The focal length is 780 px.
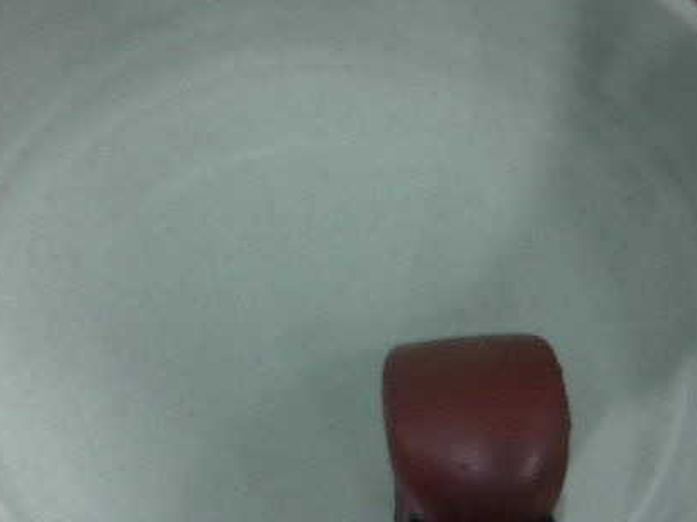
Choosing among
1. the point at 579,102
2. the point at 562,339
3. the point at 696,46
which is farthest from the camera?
the point at 562,339

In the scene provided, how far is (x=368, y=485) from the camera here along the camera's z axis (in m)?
0.18

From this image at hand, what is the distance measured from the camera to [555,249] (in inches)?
6.05

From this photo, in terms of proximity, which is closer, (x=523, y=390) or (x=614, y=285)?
(x=523, y=390)

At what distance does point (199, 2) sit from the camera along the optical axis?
135 mm

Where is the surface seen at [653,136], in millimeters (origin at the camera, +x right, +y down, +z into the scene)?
(55, -22, 137)

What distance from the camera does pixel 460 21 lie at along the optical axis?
0.13m

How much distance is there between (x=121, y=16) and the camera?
0.442ft

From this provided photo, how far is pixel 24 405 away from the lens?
170 mm

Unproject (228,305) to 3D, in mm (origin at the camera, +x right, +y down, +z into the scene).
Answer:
(-24, 9, 162)

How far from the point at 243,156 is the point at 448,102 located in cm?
4.0

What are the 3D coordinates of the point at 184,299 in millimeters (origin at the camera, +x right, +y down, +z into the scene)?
(-33, 8, 162)

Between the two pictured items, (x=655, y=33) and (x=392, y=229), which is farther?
(x=392, y=229)

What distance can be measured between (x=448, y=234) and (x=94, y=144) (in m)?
0.07

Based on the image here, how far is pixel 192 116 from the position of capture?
14.8cm

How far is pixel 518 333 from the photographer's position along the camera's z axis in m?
0.16

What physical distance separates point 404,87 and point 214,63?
0.113 ft

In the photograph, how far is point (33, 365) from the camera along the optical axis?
16.7cm

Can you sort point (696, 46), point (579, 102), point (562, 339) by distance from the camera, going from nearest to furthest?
1. point (696, 46)
2. point (579, 102)
3. point (562, 339)

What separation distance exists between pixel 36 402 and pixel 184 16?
8.7cm

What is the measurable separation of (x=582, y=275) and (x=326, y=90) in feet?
0.20

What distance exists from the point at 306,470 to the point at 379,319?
0.04 m

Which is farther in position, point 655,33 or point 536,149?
point 536,149
